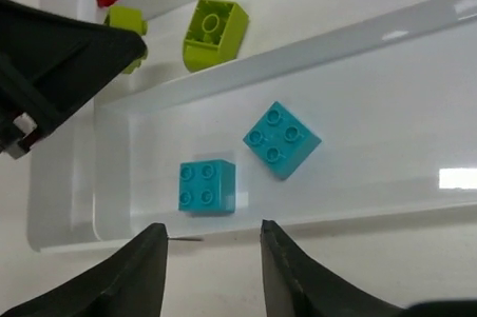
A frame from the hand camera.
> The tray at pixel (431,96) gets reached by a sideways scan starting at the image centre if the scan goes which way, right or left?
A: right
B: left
A
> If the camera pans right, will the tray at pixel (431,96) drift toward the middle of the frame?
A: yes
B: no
A
